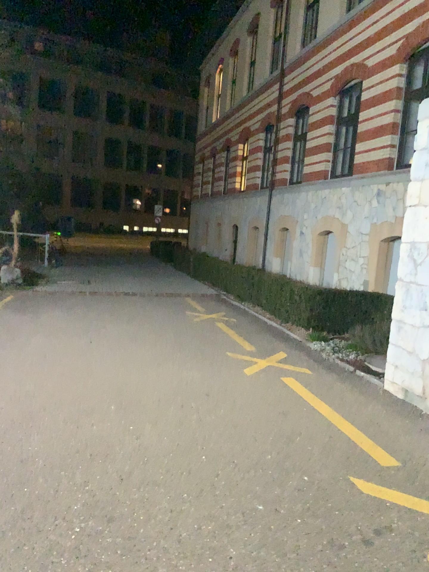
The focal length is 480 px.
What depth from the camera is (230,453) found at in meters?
3.41

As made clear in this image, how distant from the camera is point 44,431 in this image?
143 inches

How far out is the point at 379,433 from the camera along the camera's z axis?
391cm

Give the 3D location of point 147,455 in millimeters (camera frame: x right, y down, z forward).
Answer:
(-461, 1226, 3312)

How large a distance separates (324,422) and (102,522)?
2.19 metres

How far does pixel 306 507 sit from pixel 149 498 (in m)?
0.92

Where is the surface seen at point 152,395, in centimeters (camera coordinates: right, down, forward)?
(-59, 111, 455)

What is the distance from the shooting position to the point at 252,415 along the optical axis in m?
4.18

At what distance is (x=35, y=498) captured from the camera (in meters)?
2.73

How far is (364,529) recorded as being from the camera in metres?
2.58

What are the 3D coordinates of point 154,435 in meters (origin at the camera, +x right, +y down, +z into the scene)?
(-0.46, 1.20, 3.65)

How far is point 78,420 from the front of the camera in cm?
385

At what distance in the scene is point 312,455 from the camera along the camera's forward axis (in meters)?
3.43

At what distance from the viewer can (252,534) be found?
2.52 m
